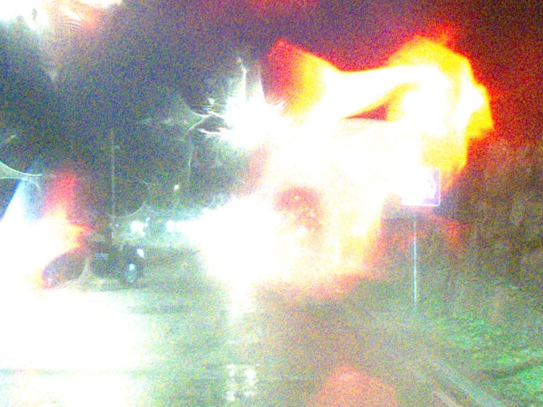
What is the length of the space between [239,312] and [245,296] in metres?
1.31

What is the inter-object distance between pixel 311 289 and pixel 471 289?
3.10m

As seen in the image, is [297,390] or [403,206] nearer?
[297,390]

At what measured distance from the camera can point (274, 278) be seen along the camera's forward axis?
77302 mm

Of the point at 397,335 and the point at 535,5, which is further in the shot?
the point at 535,5

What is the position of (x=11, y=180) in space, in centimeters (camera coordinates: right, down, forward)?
(-672, -57, 2581)

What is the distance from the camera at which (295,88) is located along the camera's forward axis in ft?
102

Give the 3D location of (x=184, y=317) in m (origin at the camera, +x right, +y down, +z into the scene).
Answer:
(-1.45, 1.82, 16.57)

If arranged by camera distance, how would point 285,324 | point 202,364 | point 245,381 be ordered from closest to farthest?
point 245,381 < point 202,364 < point 285,324

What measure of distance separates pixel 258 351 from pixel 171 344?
1142mm

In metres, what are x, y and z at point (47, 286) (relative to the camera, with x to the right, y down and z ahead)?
(-5.10, 1.80, 22.71)

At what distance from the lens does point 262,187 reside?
77.3 metres

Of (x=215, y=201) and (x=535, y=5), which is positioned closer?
(x=535, y=5)

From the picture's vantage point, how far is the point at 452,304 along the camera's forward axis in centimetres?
1589

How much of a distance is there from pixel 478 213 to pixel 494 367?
629 centimetres

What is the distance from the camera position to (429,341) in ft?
41.6

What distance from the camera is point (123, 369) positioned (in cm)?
1055

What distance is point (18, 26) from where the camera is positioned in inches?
1011

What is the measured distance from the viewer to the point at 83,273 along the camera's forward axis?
23.8 meters

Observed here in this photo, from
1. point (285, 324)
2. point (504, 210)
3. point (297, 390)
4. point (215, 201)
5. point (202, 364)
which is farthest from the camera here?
point (215, 201)

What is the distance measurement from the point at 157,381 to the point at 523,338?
13.3 feet

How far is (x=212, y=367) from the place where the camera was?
11131 millimetres

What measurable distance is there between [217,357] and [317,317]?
194 inches
